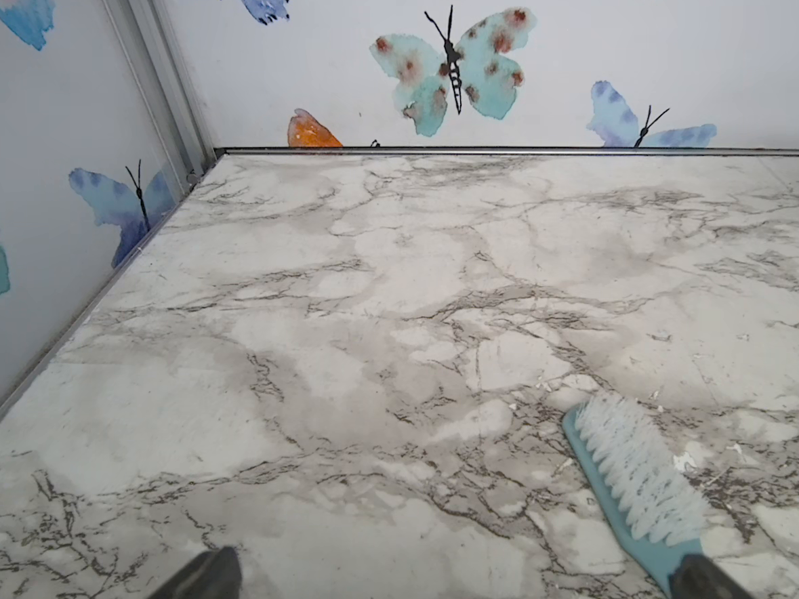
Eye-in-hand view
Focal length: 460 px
(1) What forward advance puts the fingertips level with the pale-teal brush located at column 634, row 474? Use centimetres.
Solution: 8.3 cm in the pointing direction.
(2) Should you shift left or right to be lined up with the pale-teal brush located at column 634, row 474?
Solution: Right, no doubt.
